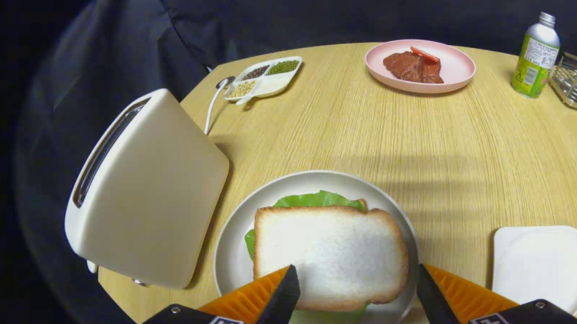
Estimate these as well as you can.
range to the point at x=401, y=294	6 in
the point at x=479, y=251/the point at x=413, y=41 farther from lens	The point at x=413, y=41
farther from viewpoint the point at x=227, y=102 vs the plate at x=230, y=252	The point at x=227, y=102
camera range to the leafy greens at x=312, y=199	10 in
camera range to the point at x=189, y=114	21 in
